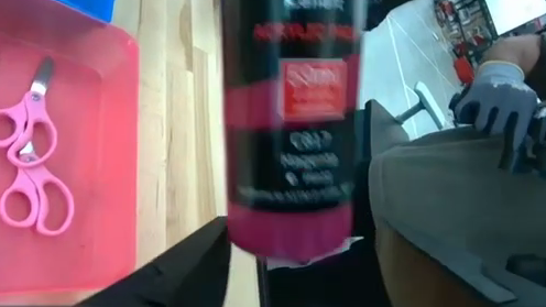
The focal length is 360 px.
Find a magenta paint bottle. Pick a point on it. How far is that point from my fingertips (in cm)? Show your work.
Where the fingertips would meet: at (307, 229), depth ≈ 11.0 cm
Magenta paint bottle: at (295, 11), depth ≈ 6.9 cm
Ahead = object depth - fingertip depth = 6.9 - 11.0 = -4.1 cm
Right of the fingertips ≈ -0.6 cm
Down from the fingertips ≈ -4.9 cm
Total distance = √(ahead² + right² + down²) = √((-4.1)² + (-0.6)² + (-4.9)²) = 6.4 cm
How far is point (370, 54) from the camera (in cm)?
346.6
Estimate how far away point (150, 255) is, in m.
0.39
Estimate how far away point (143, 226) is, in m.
0.39
